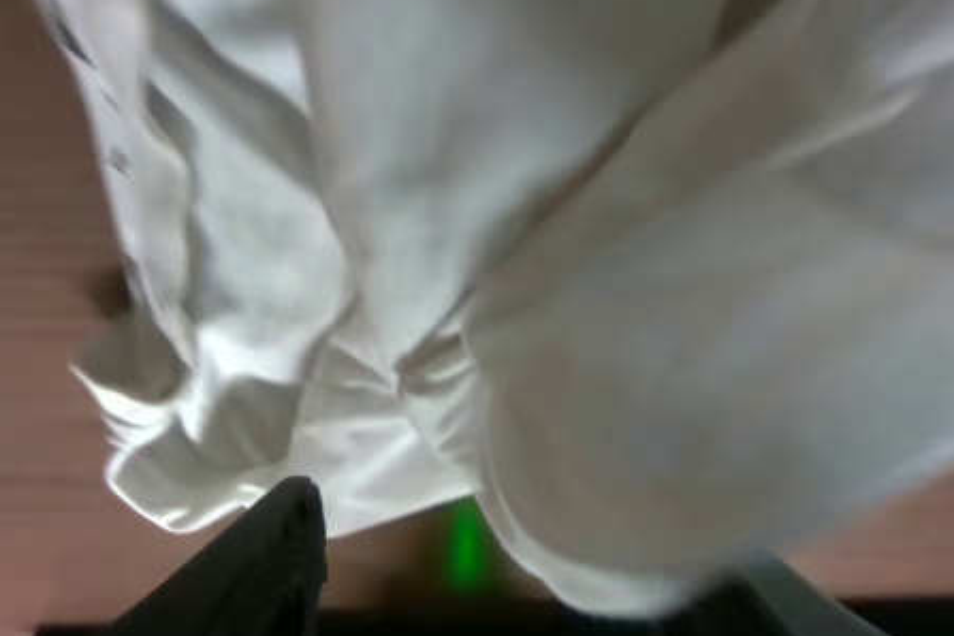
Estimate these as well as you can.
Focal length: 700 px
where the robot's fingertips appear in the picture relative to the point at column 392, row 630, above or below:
Above.
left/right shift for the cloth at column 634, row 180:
2.8 cm right.
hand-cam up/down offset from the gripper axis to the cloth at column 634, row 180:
3.2 cm up.
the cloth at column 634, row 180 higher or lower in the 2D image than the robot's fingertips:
Higher.
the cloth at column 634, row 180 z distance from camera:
12.1 cm.
